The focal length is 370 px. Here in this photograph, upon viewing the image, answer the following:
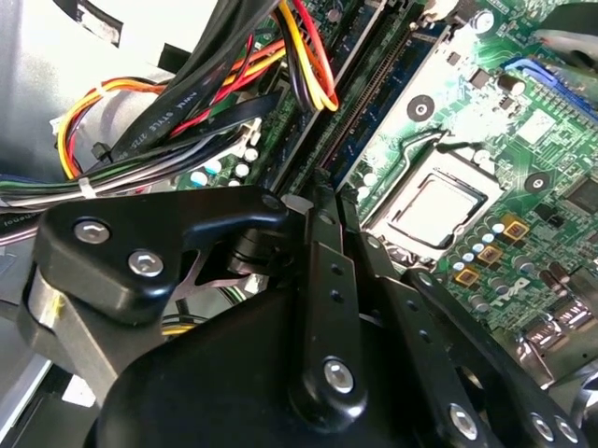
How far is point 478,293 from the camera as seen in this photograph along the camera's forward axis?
0.732 feet

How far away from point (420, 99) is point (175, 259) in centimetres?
12.8

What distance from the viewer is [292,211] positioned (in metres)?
0.123

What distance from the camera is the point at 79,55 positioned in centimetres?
16.7

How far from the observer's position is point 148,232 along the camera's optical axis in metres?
0.079

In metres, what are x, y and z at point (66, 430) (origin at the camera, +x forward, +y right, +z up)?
(0.199, -0.125, -0.113)

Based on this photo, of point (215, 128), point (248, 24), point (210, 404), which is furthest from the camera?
point (215, 128)

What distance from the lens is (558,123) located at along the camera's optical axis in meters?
0.165

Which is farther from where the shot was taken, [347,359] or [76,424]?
[76,424]

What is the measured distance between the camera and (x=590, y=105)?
0.478 feet

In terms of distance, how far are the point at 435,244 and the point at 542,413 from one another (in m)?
0.119

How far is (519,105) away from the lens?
6.30 inches

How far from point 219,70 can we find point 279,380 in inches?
2.91

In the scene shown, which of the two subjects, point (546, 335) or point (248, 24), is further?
point (546, 335)

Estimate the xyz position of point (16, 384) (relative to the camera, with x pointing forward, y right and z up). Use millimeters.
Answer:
(158, -121, -70)

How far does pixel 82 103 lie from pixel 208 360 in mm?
138

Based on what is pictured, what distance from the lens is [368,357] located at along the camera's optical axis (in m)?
0.080

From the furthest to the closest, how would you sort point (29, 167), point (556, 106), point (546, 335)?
point (546, 335) > point (29, 167) > point (556, 106)

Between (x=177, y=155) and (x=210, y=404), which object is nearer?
(x=210, y=404)

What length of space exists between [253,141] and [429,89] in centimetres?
7.7

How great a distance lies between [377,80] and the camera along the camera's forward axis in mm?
150

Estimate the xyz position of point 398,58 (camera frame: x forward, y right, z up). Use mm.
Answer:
(145, 40, 64)

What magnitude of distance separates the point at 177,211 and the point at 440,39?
0.354 feet
